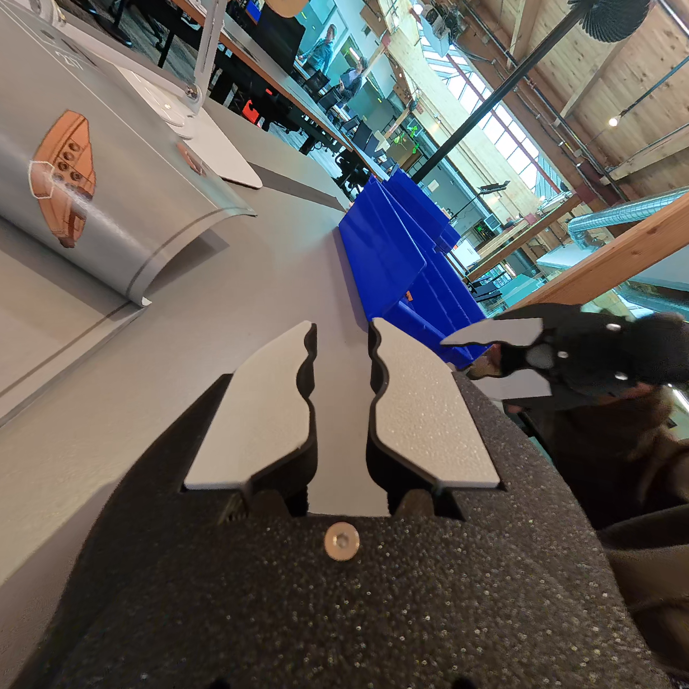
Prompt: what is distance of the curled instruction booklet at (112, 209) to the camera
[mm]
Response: 121mm

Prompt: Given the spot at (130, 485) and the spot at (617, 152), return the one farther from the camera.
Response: The spot at (617, 152)

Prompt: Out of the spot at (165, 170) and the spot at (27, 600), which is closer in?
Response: The spot at (27, 600)

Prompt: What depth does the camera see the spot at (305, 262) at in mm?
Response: 348mm

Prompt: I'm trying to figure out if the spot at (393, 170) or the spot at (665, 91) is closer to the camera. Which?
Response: The spot at (393, 170)

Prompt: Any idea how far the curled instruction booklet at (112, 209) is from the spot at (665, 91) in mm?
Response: 5303mm

